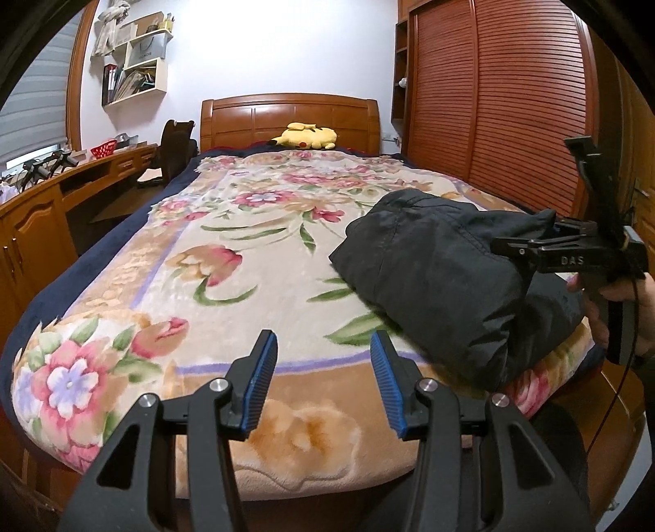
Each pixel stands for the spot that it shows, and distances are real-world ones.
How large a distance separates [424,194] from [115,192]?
67.09 inches

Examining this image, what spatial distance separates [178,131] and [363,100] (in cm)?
150.0

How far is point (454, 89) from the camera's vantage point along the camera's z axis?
3.429 feet

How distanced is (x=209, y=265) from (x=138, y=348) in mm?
213

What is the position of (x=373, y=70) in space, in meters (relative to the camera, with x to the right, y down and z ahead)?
(0.419, -1.758, 1.643)

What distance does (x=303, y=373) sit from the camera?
0.232m

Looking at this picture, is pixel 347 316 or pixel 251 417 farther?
pixel 347 316

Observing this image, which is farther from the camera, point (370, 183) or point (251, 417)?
point (370, 183)

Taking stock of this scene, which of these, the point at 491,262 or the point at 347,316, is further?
the point at 347,316

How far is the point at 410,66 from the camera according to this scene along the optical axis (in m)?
1.314

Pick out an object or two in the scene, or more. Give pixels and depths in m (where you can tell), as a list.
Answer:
- wooden headboard (287, 115): 1.667 m
- yellow plush toy (307, 135): 1.595 m
- wooden desk (49, 197)
- slatted wardrobe (512, 115): 0.732 m
- black jacket (442, 278): 0.233 m
- floral blanket (246, 254): 0.458 m

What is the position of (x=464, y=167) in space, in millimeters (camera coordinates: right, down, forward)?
(765, -578, 1149)

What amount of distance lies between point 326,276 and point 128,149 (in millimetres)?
1934

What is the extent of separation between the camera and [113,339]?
0.775 feet

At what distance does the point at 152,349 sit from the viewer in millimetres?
236

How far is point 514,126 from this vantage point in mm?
743

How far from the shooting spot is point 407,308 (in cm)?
27.0

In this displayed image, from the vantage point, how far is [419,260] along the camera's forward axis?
262mm
